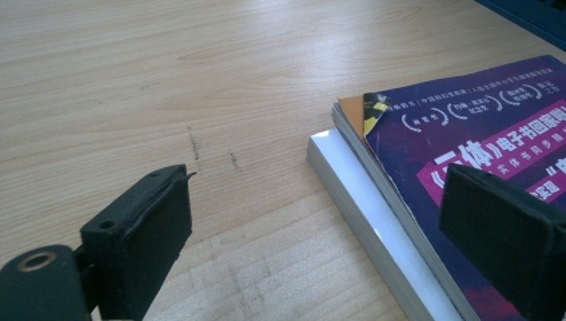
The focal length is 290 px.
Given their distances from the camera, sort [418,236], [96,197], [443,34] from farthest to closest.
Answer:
[443,34] → [96,197] → [418,236]

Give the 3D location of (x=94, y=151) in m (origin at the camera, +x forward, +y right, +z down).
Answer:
(0.180, -0.118, -0.006)

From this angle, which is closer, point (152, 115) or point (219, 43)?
point (152, 115)

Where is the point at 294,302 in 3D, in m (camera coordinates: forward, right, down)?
(0.132, 0.005, 0.065)

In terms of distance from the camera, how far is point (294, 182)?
0.17 meters

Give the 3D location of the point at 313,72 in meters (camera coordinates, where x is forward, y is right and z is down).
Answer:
(0.233, 0.024, -0.070)

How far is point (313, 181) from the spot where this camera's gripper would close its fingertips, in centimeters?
5.8

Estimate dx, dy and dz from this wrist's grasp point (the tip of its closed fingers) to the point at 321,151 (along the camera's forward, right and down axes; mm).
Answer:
(48, 11, -12)

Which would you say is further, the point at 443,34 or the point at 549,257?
the point at 443,34

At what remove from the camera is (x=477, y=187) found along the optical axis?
0.08m

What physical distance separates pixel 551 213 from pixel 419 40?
24.8cm

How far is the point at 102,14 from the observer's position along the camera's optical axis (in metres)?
0.28

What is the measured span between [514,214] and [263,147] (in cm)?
13.8

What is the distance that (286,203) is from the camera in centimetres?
16.2

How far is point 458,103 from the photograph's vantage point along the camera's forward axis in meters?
0.18

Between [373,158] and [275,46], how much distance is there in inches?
6.11

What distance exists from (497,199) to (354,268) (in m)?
0.09

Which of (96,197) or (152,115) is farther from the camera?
(152,115)

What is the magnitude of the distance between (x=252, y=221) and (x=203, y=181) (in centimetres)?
3.9

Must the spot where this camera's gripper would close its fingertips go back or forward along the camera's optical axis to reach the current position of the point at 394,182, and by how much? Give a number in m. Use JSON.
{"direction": "forward", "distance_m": 0.023}

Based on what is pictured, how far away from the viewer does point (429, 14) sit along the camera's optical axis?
0.30 m

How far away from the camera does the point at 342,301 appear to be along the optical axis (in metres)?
0.13

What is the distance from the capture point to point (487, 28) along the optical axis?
0.925 feet

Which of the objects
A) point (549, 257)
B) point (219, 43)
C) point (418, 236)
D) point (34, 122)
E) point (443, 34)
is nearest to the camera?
point (549, 257)

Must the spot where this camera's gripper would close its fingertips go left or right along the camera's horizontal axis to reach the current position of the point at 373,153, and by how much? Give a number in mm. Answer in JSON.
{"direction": "right", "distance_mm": 35}

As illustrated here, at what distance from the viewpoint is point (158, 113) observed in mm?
202

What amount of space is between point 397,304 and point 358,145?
0.08 meters
